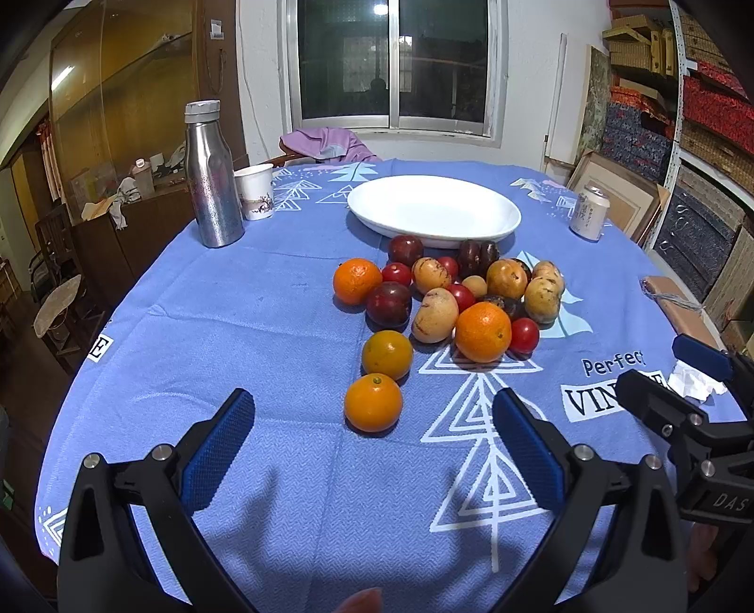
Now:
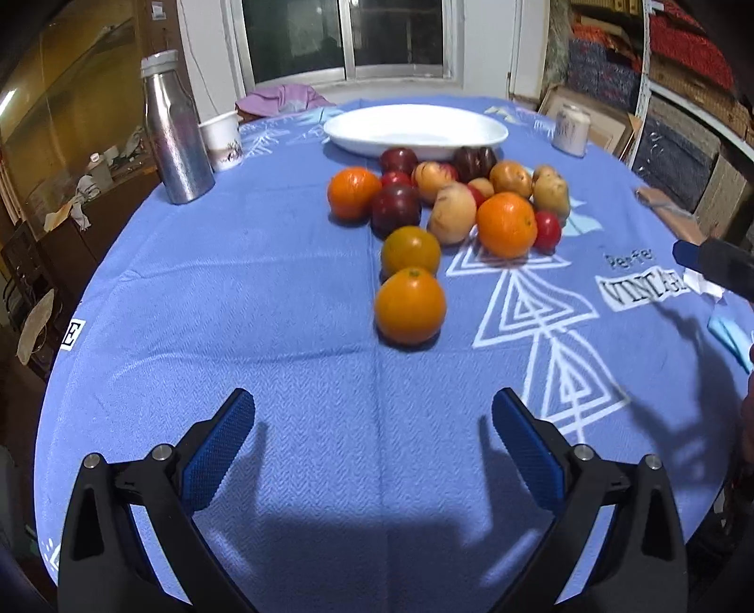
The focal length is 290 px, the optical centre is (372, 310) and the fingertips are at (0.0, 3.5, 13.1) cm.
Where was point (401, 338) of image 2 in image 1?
[361, 426]
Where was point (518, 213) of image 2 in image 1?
[492, 325]
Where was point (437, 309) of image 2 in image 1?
[393, 408]
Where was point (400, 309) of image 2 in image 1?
[362, 405]
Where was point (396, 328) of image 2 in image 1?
[358, 418]
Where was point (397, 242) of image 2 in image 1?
[376, 344]
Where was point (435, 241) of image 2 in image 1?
[409, 346]
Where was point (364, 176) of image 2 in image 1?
[366, 268]
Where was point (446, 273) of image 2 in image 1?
[419, 371]
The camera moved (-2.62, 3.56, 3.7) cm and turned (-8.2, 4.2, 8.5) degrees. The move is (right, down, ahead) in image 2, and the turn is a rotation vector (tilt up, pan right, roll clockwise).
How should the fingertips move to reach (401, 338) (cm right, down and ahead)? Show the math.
In image 1: (361, 426)
Lens distortion: small
With the camera's turn undone = (361, 426) rotated by (8.2, -4.2, -8.5) degrees = (354, 382)
Disparity in x = 354 - 401 = -47 px
Pixels from centre = 354 - 372 = -18 px
Depth = (focal length * move right - pixels from centre * move ahead) / disparity = (290 * (-2.62) - (-18) * 3.7) / (-47) = (-759.8 - (-66.6)) / (-47) = -693.2 / (-47) = 14.7 cm
Right of the camera = (x - centre x) * depth / focal length = (401 - 372) * 14.7 / 290 = 1.5 cm
Down from the camera = (y - centre y) * depth / focal length = (338 - 310) * 14.7 / 290 = 1.4 cm
From the fingertips = (right, down, depth) - fingertips = (1.5, 1.4, 14.7) - (0.0, 3.5, 13.1) = (1.5, -2.1, 1.6) cm
If I closed now, would that point be between the fingertips? no
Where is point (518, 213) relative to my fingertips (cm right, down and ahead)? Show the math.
In image 1: (492, 325)
Lens distortion: too large to triangulate
Estimated depth ≈ 17.0 cm
Right of the camera ≈ 9.8 cm
Down from the camera ≈ -6.5 cm
From the fingertips = (right, down, depth) - fingertips = (9.8, -6.5, 17.0) - (0.0, 3.5, 13.1) = (9.8, -10.0, 3.9) cm
If I closed now, would that point be between the fingertips? no
